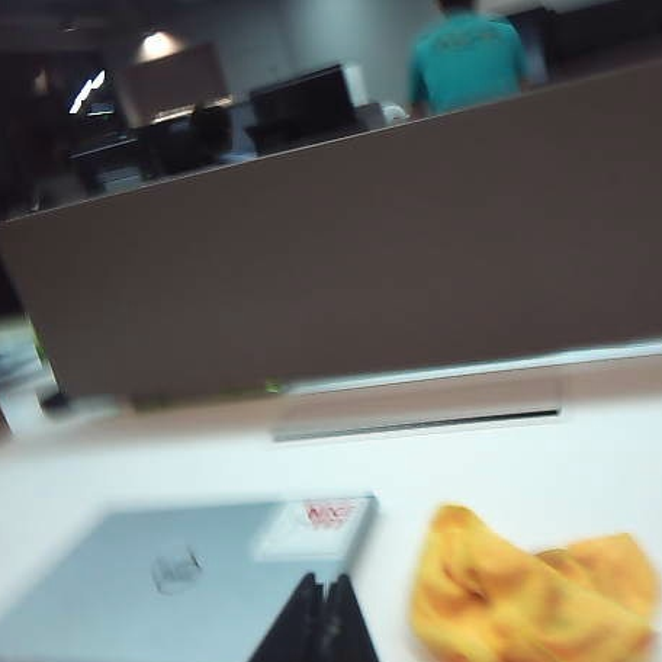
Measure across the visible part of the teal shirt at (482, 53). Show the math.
Real size: about 49.7 cm
Endpoints: (411, 71), (522, 44)
Size in pixels = sqrt((522 - 411)^2 + (71 - 44)^2) = 114 px
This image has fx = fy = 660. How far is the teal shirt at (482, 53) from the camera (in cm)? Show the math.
Depth = focal length * real size / size in pixels = 660 * 49.7 / 114 = 287.7 cm
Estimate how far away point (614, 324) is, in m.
0.828
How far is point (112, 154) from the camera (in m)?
3.933
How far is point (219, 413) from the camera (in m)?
0.997
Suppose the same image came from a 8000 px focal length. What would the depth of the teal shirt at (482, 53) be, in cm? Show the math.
Depth = focal length * real size / size in pixels = 8000 * 49.7 / 114 = 3487.7 cm
